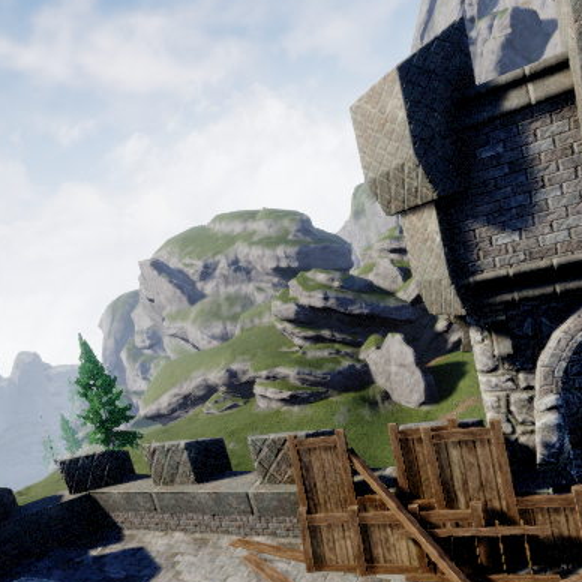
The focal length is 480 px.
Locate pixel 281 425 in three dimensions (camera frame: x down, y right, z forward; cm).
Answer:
(1612, -125, 5524)

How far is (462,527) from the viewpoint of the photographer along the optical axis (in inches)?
286

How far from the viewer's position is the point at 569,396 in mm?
11169

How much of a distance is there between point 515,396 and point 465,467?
1395 millimetres

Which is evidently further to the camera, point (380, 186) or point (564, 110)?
point (380, 186)

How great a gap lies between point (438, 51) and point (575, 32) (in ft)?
5.26

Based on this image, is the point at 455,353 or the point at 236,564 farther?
the point at 455,353

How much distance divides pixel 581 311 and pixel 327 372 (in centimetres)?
5399

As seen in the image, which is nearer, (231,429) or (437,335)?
(231,429)

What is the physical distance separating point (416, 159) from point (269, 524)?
727 centimetres

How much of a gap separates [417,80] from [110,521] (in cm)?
1153

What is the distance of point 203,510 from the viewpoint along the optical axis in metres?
9.96

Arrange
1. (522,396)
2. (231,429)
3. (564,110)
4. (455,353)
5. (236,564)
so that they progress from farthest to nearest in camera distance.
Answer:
(455,353) → (231,429) → (236,564) → (522,396) → (564,110)

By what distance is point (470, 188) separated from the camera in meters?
7.22

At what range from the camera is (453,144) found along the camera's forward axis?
7.14m

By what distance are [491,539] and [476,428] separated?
5.81 ft

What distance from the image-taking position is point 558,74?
6712 millimetres

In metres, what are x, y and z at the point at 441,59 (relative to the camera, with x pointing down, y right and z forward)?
(-3.06, 2.00, 7.11)

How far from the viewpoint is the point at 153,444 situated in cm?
1068

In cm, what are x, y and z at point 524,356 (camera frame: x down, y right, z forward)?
(108, 361, 769)

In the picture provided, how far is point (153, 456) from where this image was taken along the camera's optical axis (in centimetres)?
1072

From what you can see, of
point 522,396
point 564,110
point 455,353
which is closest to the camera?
point 564,110

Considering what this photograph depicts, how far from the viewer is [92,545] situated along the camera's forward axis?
1070 cm
